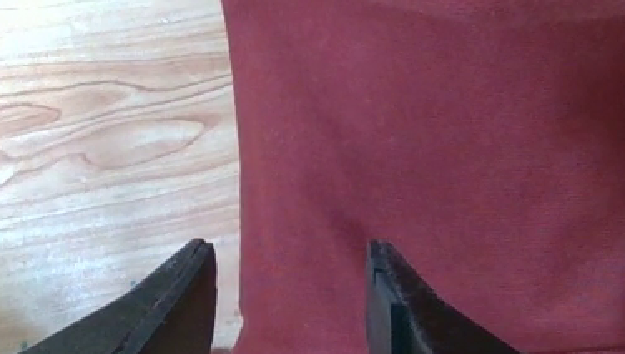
### closest to cam between the spot at pixel (230, 30) and the spot at pixel (556, 309)? Tell me briefly.
Closer: the spot at pixel (556, 309)

### Tell me the distance from the viewpoint to the spot at pixel (389, 123). Tell me briefly.
About 0.197 metres from the camera.

### closest to cam between the spot at pixel (193, 47) and the spot at pixel (344, 266)? Tell me briefly.
The closer one is the spot at pixel (344, 266).

### What's the distance between the spot at pixel (389, 123) and the spot at pixel (193, 47)? Tell me briefly.
About 0.091 metres.

### what depth is the spot at pixel (497, 291) at
Tell me briefly.
Maybe 0.189 metres.

### i need the depth for the spot at pixel (549, 49)
Tell me briefly.
Approximately 0.161 metres.

### Measure the spot at pixel (230, 30) to the spot at pixel (556, 309), straight line. Tell me briefly.
Straight line: 0.133 metres.

